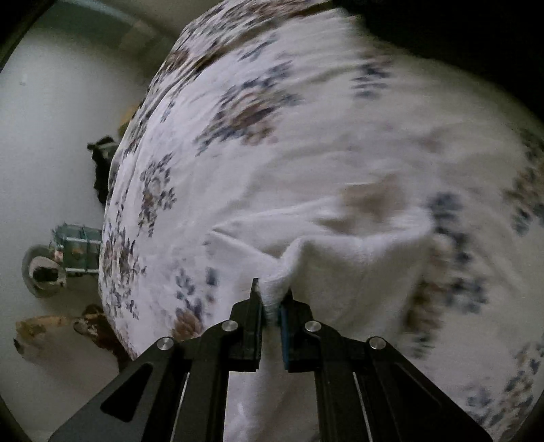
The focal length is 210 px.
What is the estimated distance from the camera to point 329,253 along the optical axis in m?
0.118

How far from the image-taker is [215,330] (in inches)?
2.91

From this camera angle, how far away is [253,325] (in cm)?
8.2

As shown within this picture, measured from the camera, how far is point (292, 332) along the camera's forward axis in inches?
3.03

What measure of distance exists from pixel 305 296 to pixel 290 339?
4.4 cm

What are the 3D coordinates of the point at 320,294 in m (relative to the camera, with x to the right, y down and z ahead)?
(0.033, 0.039, 0.119)

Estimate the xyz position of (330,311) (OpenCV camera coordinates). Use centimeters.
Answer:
(4.1, 5.2, 12.3)

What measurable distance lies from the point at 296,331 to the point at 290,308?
0.65 inches

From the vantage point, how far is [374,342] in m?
0.063

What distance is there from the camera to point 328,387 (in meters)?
0.047

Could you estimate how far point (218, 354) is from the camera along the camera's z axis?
61mm

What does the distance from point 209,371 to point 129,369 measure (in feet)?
0.105

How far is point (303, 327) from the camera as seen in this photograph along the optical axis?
0.077 metres

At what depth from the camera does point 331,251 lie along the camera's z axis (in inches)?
4.65

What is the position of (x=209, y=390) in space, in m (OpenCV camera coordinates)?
(-0.016, 0.046, 0.046)

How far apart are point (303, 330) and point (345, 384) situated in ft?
0.101
